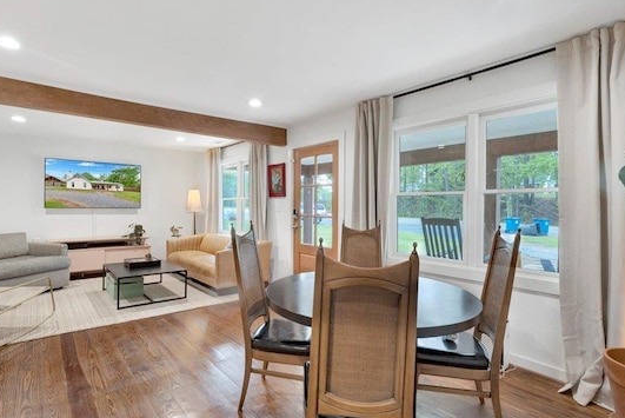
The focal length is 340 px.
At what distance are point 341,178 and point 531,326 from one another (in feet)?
7.53

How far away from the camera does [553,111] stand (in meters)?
2.54

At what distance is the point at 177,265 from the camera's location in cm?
497

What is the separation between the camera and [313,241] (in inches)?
175

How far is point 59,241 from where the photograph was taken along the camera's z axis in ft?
17.2

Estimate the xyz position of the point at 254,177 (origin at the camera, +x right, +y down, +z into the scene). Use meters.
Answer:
(-0.91, -0.50, 5.29)

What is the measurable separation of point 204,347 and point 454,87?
3.13 meters

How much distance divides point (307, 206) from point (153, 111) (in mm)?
2174

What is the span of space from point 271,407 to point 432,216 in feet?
7.09

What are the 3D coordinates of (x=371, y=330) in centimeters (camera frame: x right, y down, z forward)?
(20, 43, 120)

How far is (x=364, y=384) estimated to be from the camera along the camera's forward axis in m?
1.22

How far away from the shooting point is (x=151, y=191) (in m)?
6.42

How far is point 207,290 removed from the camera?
4692mm

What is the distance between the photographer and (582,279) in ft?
7.31

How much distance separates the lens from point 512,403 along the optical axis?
212 cm

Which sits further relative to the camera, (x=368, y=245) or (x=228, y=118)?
(x=228, y=118)

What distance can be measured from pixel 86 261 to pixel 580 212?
242 inches

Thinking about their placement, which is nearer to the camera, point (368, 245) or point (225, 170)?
point (368, 245)

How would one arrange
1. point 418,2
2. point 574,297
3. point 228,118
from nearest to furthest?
point 418,2 < point 574,297 < point 228,118

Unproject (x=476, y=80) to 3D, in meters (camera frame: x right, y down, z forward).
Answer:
(1.37, -1.08, 2.87)

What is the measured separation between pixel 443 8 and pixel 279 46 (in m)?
1.08

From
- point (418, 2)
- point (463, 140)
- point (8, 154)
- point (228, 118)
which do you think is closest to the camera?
point (418, 2)

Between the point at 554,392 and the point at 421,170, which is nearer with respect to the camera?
the point at 554,392
